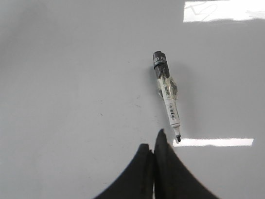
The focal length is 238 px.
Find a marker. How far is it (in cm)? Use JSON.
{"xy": [166, 96], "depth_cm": 34.4}
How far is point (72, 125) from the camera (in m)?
0.36
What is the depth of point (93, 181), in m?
0.34
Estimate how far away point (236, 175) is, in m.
0.34
